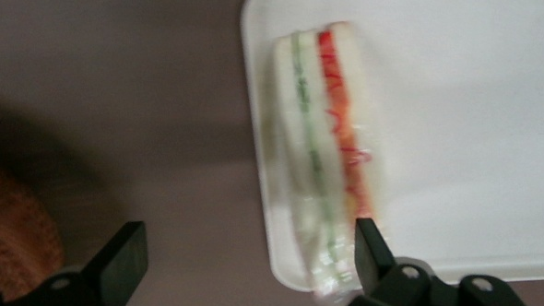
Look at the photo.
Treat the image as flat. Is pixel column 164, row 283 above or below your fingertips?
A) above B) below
B) below
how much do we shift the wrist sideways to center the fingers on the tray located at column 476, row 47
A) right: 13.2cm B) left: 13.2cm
A) right: 13.2cm
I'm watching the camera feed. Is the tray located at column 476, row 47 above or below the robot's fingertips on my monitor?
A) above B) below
A) above
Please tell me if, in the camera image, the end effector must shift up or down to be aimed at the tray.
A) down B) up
B) up
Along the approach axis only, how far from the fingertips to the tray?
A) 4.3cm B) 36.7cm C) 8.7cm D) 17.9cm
C) 8.7cm
